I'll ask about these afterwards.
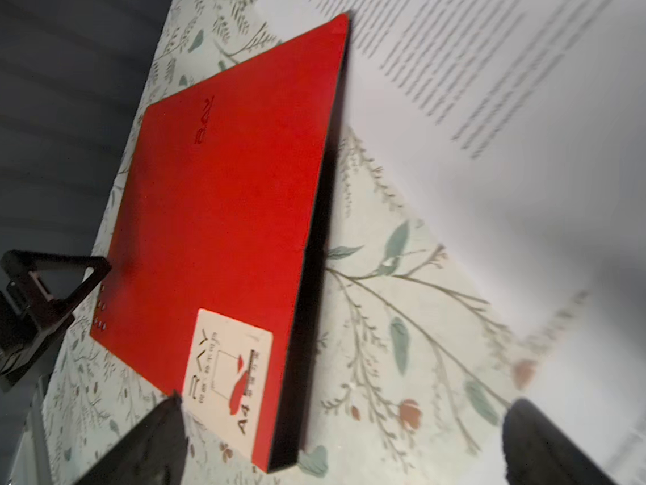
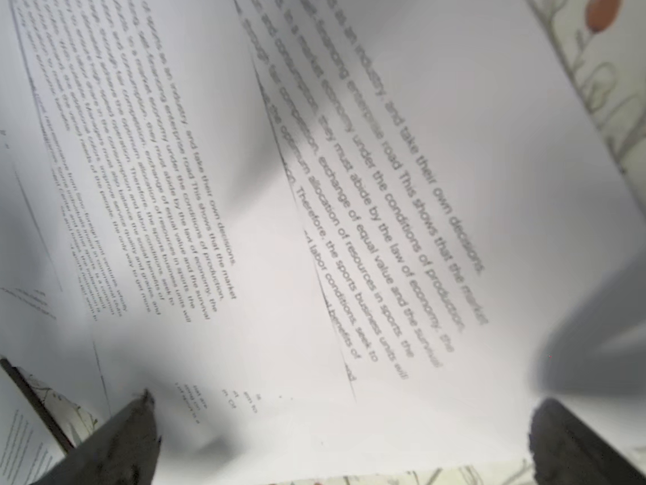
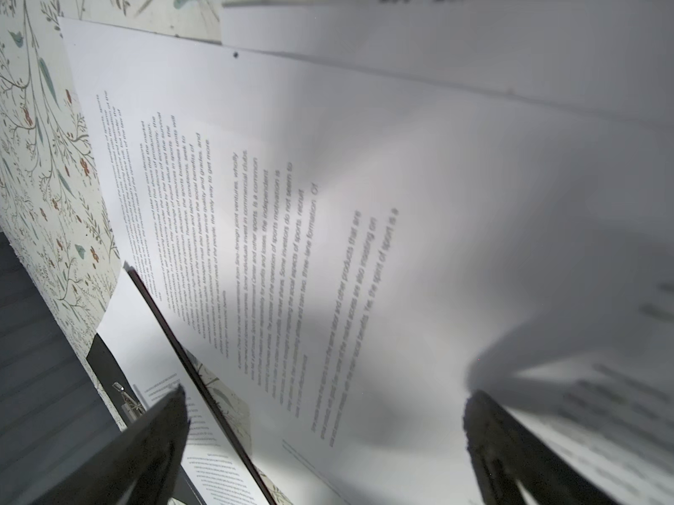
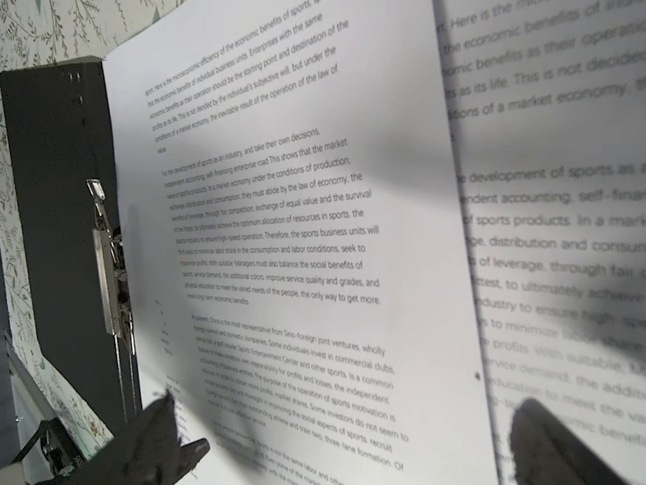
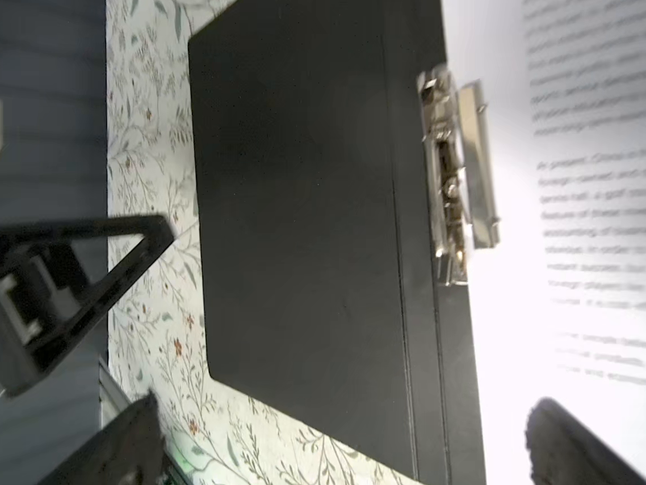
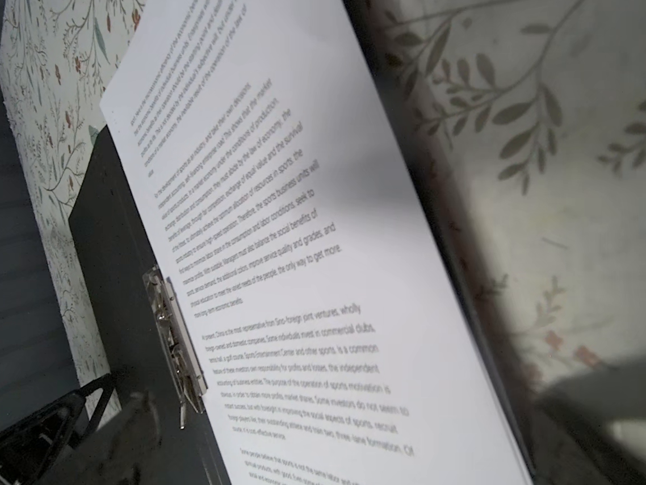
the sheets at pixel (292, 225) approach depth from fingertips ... 2.6 inches
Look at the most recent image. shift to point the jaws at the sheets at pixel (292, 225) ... left: 0.8 inches and up: 0.6 inches
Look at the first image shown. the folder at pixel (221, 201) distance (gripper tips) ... 8.1 inches
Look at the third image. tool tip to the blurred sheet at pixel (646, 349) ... 3.4 inches
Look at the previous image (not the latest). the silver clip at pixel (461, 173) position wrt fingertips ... right: 2.2 inches, up: 0.7 inches and forward: 4.2 inches
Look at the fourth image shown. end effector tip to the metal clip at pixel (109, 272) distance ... 8.8 inches
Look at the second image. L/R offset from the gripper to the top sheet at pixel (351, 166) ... right: 0.1 inches
